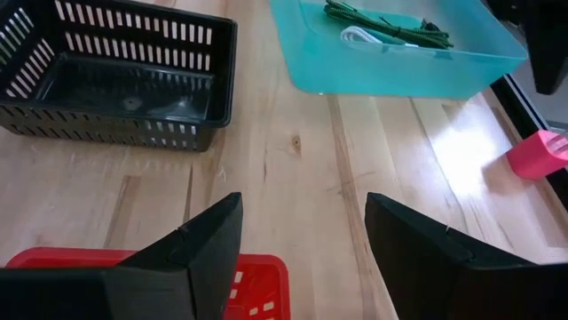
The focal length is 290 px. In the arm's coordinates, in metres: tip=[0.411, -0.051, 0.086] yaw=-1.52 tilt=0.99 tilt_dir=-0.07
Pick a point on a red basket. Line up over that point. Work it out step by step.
Red basket: pixel (259, 298)
Going straight down, the gripper lands at: (268, 273)
Error right in the picture ≈ -0.009 m
Error up in the picture ≈ -0.021 m
Picture right, in the arm's axes = (cos(yaw), sin(yaw)) = (cos(-1.52), sin(-1.52)) = (0.051, -0.999)
Picture up, in the arm's axes = (-sin(yaw), cos(yaw)) = (0.999, 0.051)
Move = error right * picture right + error up * picture up = -0.009 * (0.051, -0.999) + (-0.021) * (0.999, 0.051) = (-0.021, 0.008) m
Goal = tip + move = (0.411, -0.051) + (-0.021, 0.008) = (0.390, -0.043) m
Distance to move = sqrt((-0.021)^2 + 0.008^2) = 0.022 m
Lined up before the move (within 0.02 m)? 0.022 >= 0.02, so no
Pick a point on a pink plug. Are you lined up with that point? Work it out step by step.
Pink plug: pixel (537, 156)
Going straight down, the gripper lands at: (268, 273)
Error right in the picture ≈ 0.258 m
Error up in the picture ≈ 0.117 m
Picture right, in the arm's axes = (cos(yaw), sin(yaw)) = (cos(-1.52), sin(-1.52)) = (0.051, -0.999)
Picture up, in the arm's axes = (-sin(yaw), cos(yaw)) = (0.999, 0.051)
Move = error right * picture right + error up * picture up = 0.258 * (0.051, -0.999) + 0.117 * (0.999, 0.051) = (0.130, -0.252) m
Goal = tip + move = (0.411, -0.051) + (0.130, -0.252) = (0.541, -0.303) m
Distance to move = sqrt(0.130^2 + (-0.252)^2) = 0.284 m
Lined up (within 0.02 m)? 0.284 >= 0.02, so no
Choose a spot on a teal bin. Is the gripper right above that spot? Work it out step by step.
Teal bin: pixel (335, 66)
Going straight down, the gripper lands at: (268, 273)
Error right in the picture ≈ 0.050 m
Error up in the picture ≈ 0.176 m
Picture right, in the arm's axes = (cos(yaw), sin(yaw)) = (cos(-1.52), sin(-1.52)) = (0.051, -0.999)
Picture up, in the arm's axes = (-sin(yaw), cos(yaw)) = (0.999, 0.051)
Move = error right * picture right + error up * picture up = 0.050 * (0.051, -0.999) + 0.176 * (0.999, 0.051) = (0.178, -0.041) m
Goal = tip + move = (0.411, -0.051) + (0.178, -0.041) = (0.589, -0.092) m
Distance to move = sqrt(0.178^2 + (-0.041)^2) = 0.183 m
Lined up (within 0.02 m)? 0.183 >= 0.02, so no
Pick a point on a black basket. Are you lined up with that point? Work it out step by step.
Black basket: pixel (117, 74)
Going straight down, the gripper lands at: (268, 273)
Error right in the picture ≈ -0.138 m
Error up in the picture ≈ 0.152 m
Picture right, in the arm's axes = (cos(yaw), sin(yaw)) = (cos(-1.52), sin(-1.52)) = (0.051, -0.999)
Picture up, in the arm's axes = (-sin(yaw), cos(yaw)) = (0.999, 0.051)
Move = error right * picture right + error up * picture up = -0.138 * (0.051, -0.999) + 0.152 * (0.999, 0.051) = (0.145, 0.146) m
Goal = tip + move = (0.411, -0.051) + (0.145, 0.146) = (0.556, 0.095) m
Distance to move = sqrt(0.145^2 + 0.146^2) = 0.206 m
Lined up (within 0.02 m)? 0.206 >= 0.02, so no
